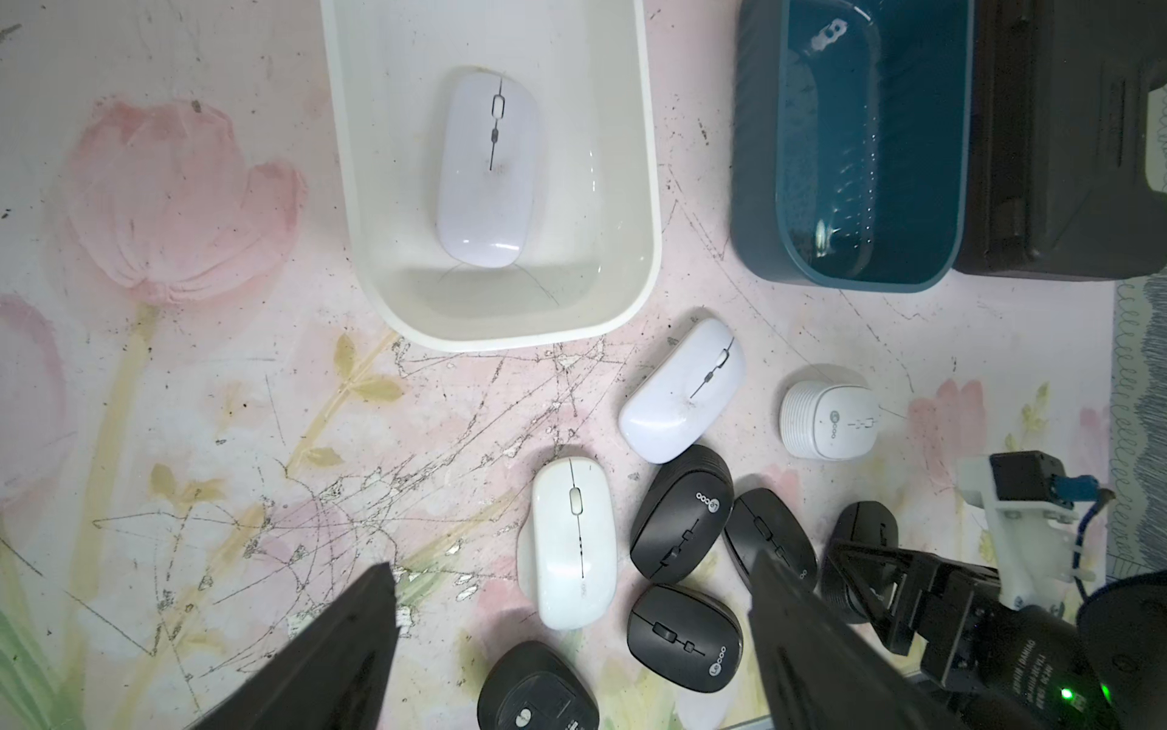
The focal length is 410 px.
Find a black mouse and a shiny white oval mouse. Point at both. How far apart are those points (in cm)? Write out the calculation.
Black mouse: at (682, 627), depth: about 29.4 cm
Shiny white oval mouse: at (674, 406), depth: about 28.7 cm
Difference in the image plane: about 15.0 cm
Depth difference = 29.4 - 28.7 = 0.7 cm
Total distance = sqrt(difference in the image plane^2 + depth difference^2) = sqrt(15.0^2 + 0.7^2) = 15.0 cm
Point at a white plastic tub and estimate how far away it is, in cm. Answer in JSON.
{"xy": [403, 47], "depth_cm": 25.3}
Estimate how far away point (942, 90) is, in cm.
30.7
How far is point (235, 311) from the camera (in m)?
0.24
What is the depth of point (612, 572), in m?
0.28
